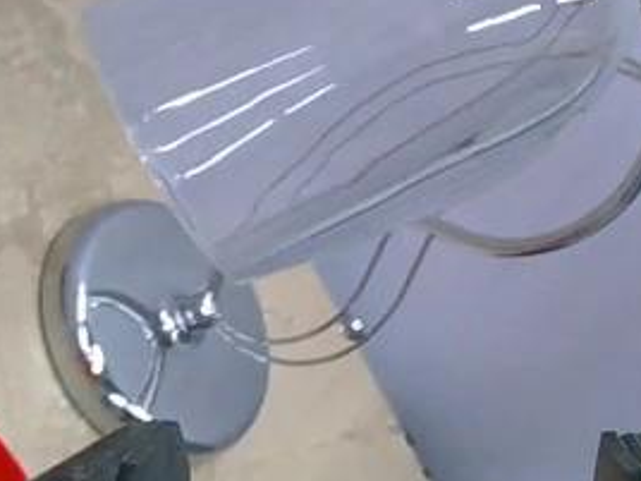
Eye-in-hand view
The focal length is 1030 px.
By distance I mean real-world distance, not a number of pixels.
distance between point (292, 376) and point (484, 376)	6.6 inches.
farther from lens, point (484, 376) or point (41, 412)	Point (484, 376).
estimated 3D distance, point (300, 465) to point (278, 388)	1.9 inches.
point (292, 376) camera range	25.8 inches.
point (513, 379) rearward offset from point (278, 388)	3.8 inches.
